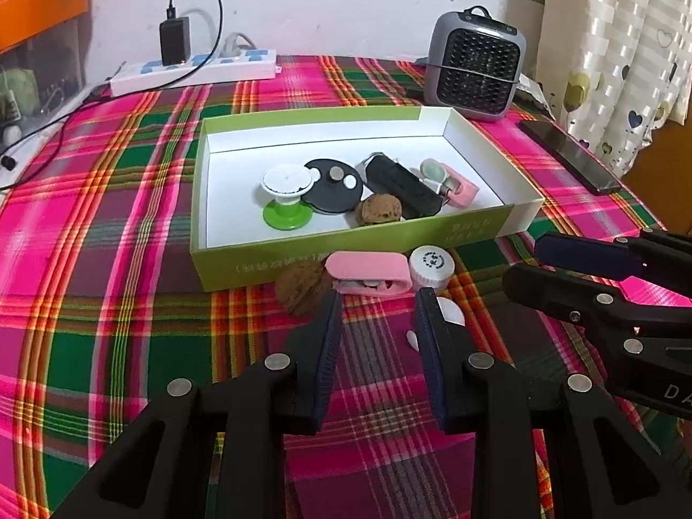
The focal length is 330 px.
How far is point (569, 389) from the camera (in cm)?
6.1
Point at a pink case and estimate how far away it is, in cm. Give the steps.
Location: (348, 267)
Endpoints: (328, 273), (410, 275)
Apparent span = sqrt((410 - 328)^2 + (275 - 273)^2) = 82 px
Actual span: about 4.5 cm
Depth = focal length * actual span / apparent span = 330 * 4.5 / 82 = 18.1 cm
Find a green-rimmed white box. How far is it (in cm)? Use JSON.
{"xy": [235, 250], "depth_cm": 15.2}
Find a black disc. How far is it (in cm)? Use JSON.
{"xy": [330, 195], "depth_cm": 22.4}
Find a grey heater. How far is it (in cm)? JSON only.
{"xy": [475, 57], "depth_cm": 34.5}
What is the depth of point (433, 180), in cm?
25.1
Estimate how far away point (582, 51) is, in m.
0.411
